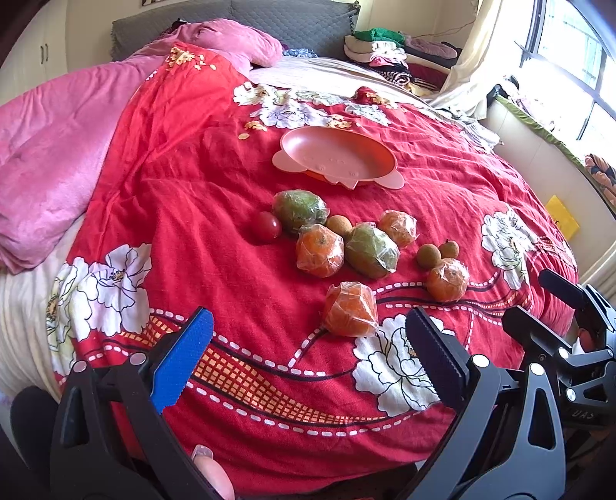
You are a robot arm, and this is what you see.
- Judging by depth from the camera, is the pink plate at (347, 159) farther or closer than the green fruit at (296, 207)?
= farther
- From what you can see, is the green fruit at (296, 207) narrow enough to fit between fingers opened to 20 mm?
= No
